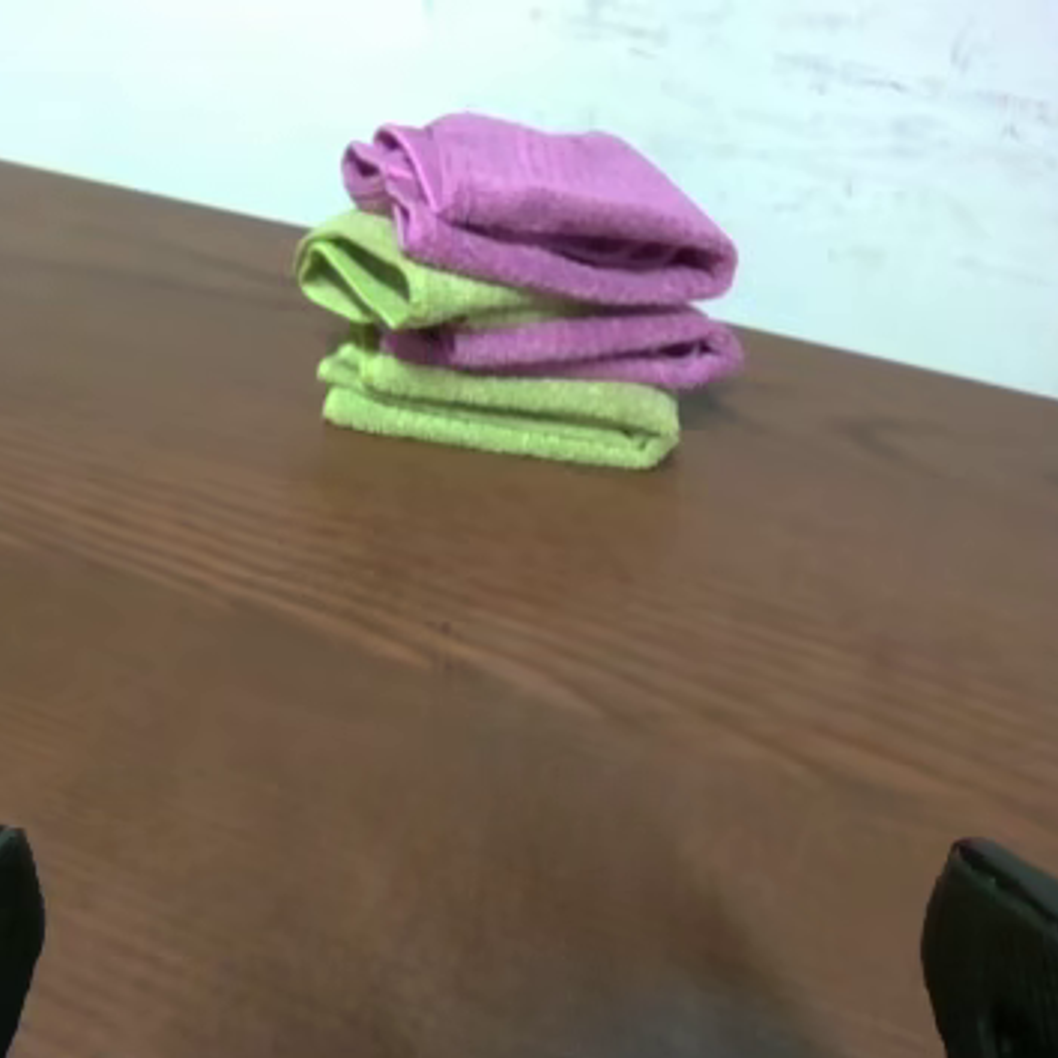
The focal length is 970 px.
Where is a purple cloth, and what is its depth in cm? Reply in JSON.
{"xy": [539, 210], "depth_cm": 39.2}
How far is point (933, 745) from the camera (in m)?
0.33
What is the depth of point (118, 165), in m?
0.71
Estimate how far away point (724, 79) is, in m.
0.57
